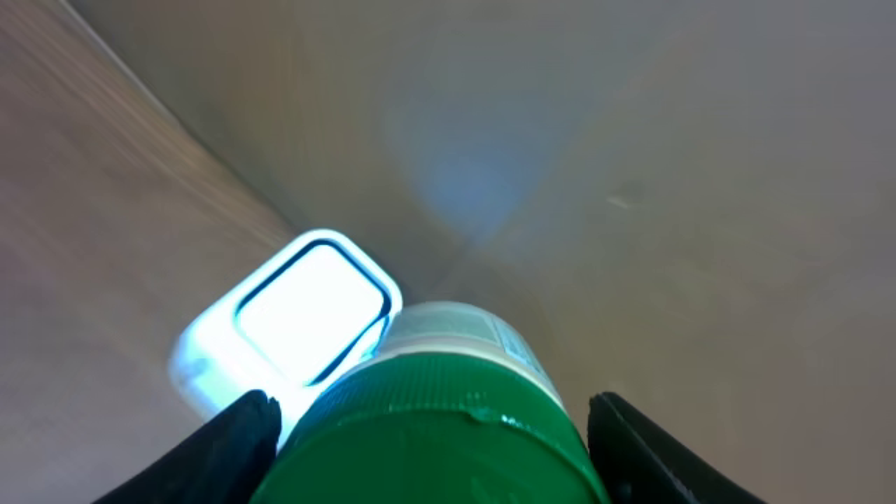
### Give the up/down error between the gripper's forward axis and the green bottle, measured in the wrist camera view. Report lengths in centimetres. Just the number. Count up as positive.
+2.1

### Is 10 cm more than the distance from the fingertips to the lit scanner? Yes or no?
No.

